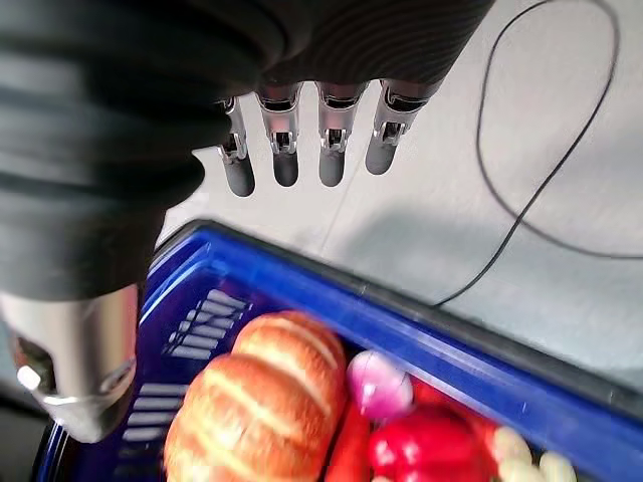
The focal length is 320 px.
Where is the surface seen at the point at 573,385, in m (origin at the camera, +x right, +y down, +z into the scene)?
(0.131, 0.063, 0.155)

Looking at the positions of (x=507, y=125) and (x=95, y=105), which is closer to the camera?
(x=95, y=105)

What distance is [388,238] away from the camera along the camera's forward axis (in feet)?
1.833

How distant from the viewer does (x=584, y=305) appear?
418 millimetres

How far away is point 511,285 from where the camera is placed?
0.463 m

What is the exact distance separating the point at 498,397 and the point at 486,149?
0.485m

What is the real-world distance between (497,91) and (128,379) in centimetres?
67.6

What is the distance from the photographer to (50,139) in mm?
41

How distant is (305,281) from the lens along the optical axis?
0.775 ft

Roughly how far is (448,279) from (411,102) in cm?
43.3

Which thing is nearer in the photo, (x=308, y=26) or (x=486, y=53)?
(x=308, y=26)

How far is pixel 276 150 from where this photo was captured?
157 mm

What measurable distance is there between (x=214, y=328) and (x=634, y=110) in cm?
65.7

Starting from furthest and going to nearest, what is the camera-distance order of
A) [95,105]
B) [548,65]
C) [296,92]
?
1. [548,65]
2. [296,92]
3. [95,105]

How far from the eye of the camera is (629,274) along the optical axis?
406mm

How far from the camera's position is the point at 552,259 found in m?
0.450

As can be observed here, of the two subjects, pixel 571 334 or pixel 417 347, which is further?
pixel 571 334

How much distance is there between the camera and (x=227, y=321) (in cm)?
34.8

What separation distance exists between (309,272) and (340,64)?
6.73 inches

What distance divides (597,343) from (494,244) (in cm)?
17.6

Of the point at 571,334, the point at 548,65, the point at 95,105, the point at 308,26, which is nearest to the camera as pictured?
the point at 95,105

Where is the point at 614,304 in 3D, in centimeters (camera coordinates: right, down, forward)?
(39.6, 6.1, 40.3)

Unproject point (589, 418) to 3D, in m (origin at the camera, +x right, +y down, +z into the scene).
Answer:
(0.132, 0.075, 0.146)
